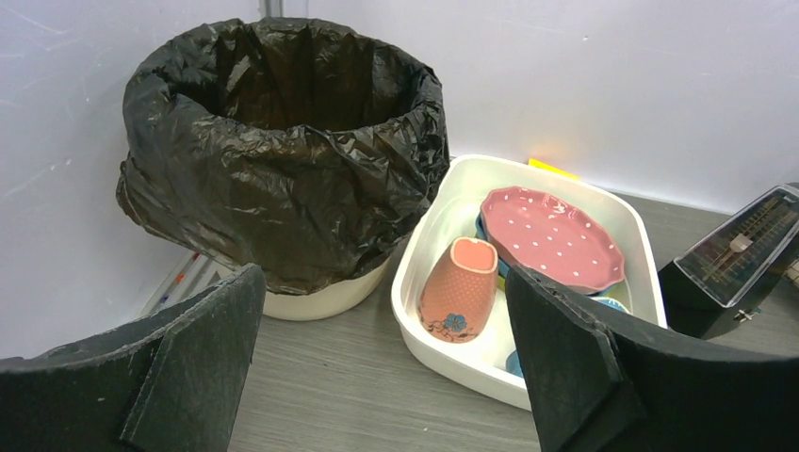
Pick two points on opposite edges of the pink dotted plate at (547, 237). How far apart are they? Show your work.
True span: about 19.5 cm
Opposite edges: (480, 210), (623, 266)
Span in the image = sqrt((623 - 480)^2 + (266 - 210)^2) = 154 px
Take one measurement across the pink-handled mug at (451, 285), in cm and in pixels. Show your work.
True span: about 7.1 cm
Opposite edges: (429, 277), (493, 301)
Span in the image = sqrt((493 - 429)^2 + (301 - 277)^2) = 68 px
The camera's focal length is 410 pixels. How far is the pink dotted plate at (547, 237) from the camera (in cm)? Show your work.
Depth = focal length * true span / span in the image = 410 * 19.5 / 154 = 51.9 cm
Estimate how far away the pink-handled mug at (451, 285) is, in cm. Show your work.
Depth = focal length * true span / span in the image = 410 * 7.1 / 68 = 42.8 cm
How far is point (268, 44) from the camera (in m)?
0.430
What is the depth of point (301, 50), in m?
0.446
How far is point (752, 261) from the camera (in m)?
0.446
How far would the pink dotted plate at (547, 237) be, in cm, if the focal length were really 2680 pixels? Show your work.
Depth = focal length * true span / span in the image = 2680 * 19.5 / 154 = 339.4 cm
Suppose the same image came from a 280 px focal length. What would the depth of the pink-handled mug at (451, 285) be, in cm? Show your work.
Depth = focal length * true span / span in the image = 280 * 7.1 / 68 = 29.2 cm
